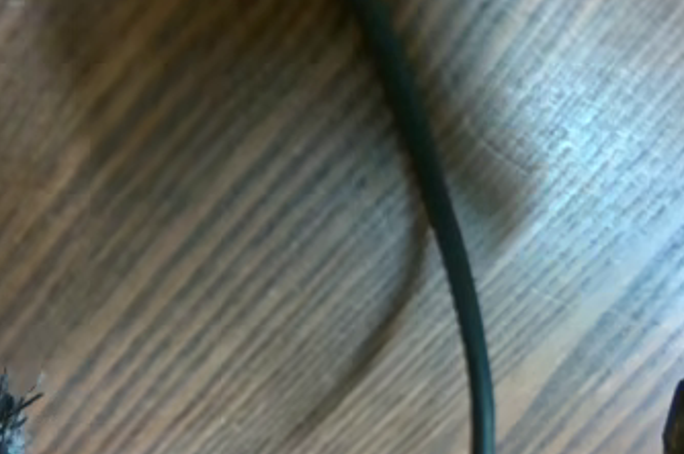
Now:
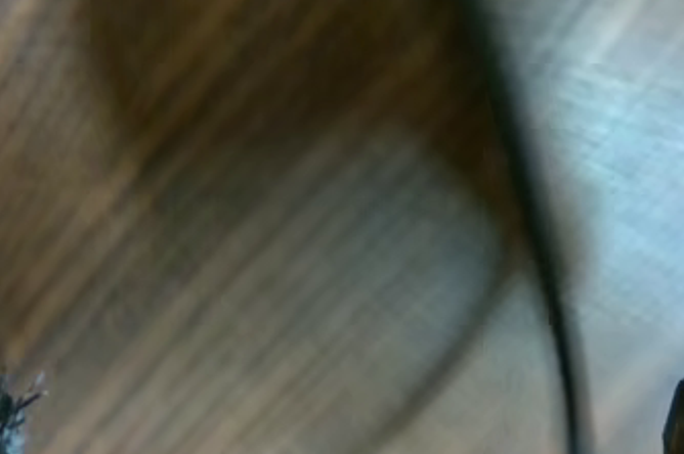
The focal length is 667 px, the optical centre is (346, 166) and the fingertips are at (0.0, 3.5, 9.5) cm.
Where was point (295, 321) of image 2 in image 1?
[227, 309]
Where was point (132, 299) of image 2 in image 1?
[72, 291]
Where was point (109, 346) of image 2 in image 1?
[54, 335]
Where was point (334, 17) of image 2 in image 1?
[248, 34]
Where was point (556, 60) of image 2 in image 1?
[452, 68]
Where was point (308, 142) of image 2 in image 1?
[228, 147]
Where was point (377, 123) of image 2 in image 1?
[296, 126]
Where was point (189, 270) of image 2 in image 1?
[126, 263]
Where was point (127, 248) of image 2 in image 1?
[67, 245]
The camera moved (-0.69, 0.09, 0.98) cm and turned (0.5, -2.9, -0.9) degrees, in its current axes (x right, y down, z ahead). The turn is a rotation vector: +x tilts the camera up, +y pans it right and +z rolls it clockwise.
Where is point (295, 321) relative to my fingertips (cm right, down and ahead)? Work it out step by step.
In image 1: (227, 309)
Lens distortion: small
With the camera's turn undone = (227, 309) rotated by (-0.5, 2.9, 0.9) degrees = (259, 312)
Shift in x = 259 − 295 = -36 px
Pixels from centre = 259 − 346 = -87 px
Depth = (focal length × move right − pixels from centre × move ahead) / shift = (667 × (-0.69) − (-87) × 0.98) / (-36) = (-460.23 − (-85.26)) / (-36) = -374.97 / (-36) = 10.4 cm
Right of the camera = (x − centre x) × depth / focal length = (295 − 346) × 10.4 / 667 = -0.8 cm
Down from the camera = (y − centre y) × depth / focal length = (321 − 166) × 10.4 / 667 = 2.4 cm
Offset = (right, down, depth) − fingertips = (-0.8, 2.4, 10.4) − (0.0, 3.5, 9.5) = (-0.8, -1.1, 0.9) cm
If I closed now, would that point be between the fingertips? maybe
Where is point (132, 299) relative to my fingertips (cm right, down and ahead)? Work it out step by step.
In image 1: (72, 291)
Lens distortion: small
With the camera's turn undone = (72, 291) rotated by (-0.5, 2.9, 0.9) degrees = (108, 291)
Shift in x = 108 − 132 = -24 px
Pixels from centre = 108 − 346 = -238 px
Depth = (focal length × move right − pixels from centre × move ahead) / shift = (667 × (-0.69) − (-238) × 0.98) / (-24) = (-460.23 − (-233.24)) / (-24) = -226.99 / (-24) = 9.5 cm
Right of the camera = (x − centre x) × depth / focal length = (132 − 346) × 9.5 / 667 = -3.0 cm
Down from the camera = (y − centre y) × depth / focal length = (299 − 166) × 9.5 / 667 = 1.9 cm
Offset = (right, down, depth) − fingertips = (-3.0, 1.9, 9.5) − (0.0, 3.5, 9.5) = (-3.0, -1.6, 0.0) cm
If I closed now, would that point be between the fingertips? maybe
